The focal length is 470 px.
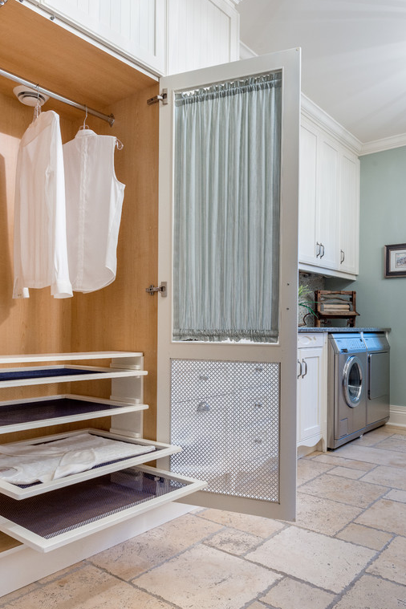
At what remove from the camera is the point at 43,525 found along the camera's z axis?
1450 millimetres

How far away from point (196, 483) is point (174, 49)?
1.89 m

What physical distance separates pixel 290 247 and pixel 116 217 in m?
0.80

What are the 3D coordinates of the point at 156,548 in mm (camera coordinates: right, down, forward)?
(-189, 1000, 1852)

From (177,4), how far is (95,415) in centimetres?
184

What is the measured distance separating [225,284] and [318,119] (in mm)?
2563

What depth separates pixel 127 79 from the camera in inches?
83.6

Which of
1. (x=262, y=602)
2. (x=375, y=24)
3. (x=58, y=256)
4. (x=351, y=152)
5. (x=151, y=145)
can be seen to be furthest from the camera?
(x=351, y=152)

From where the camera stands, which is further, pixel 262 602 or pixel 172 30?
pixel 172 30

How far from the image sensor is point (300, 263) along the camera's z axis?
372cm

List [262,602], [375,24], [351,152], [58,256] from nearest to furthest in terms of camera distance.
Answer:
[262,602] → [58,256] → [375,24] → [351,152]

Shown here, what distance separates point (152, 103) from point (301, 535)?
6.69 feet

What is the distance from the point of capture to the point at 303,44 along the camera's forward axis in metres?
3.05

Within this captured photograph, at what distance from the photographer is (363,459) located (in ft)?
10.4

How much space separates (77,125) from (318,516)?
238cm

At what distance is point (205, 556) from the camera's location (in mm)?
1787

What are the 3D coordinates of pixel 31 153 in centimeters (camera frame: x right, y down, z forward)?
(-73, -64, 202)

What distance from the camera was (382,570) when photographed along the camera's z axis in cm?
170

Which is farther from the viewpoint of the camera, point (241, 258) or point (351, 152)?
point (351, 152)

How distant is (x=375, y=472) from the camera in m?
2.88

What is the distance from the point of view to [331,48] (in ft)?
10.1

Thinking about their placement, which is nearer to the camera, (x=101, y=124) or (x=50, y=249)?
(x=50, y=249)

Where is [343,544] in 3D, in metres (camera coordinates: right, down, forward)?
(0.59, 1.01, 1.90)
